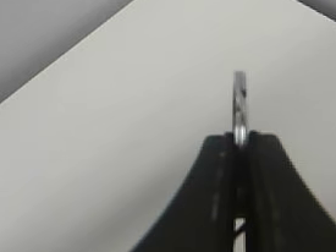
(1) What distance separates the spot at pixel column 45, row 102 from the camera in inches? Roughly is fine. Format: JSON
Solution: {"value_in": 28}
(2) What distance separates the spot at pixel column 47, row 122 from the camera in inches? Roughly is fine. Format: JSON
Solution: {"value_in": 27}
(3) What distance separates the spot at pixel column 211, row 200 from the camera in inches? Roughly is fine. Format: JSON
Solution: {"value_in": 4}
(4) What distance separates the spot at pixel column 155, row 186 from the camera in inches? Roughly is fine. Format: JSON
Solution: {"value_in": 20}
